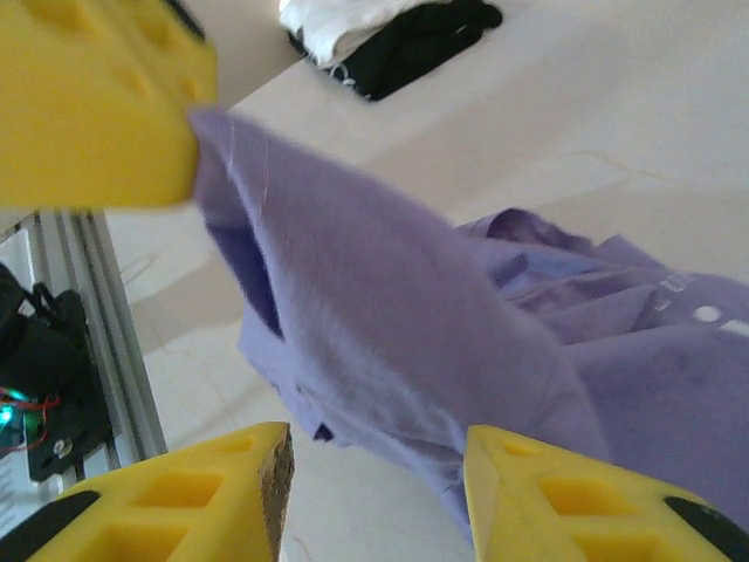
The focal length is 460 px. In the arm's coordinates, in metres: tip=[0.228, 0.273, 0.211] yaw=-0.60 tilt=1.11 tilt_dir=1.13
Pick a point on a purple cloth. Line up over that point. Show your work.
Purple cloth: pixel (402, 330)
Where the gripper would land: (485, 545)
Error right in the image ≈ 0.007 m (as if seen from straight overhead; perspective puts the point's pixel left of the landing spot)
Error up in the image ≈ 0.024 m
Image right, in the arm's axes = (cos(yaw), sin(yaw)) = (cos(-0.60), sin(-0.60)) = (0.825, -0.565)
Image up, in the arm's axes = (-sin(yaw), cos(yaw)) = (0.565, 0.825)
Move = error right × image right + error up × image up = 0.007 × (0.825, -0.565) + 0.024 × (0.565, 0.825) = (0.019, 0.016) m
New position = tip + move = (0.228, 0.273) + (0.019, 0.016) = (0.247, 0.289) m
Distance to move = √(0.019² + 0.016²) = 0.025 m
Lined up before moving (within 0.02 m)? 0.025 ≥ 0.02, so no
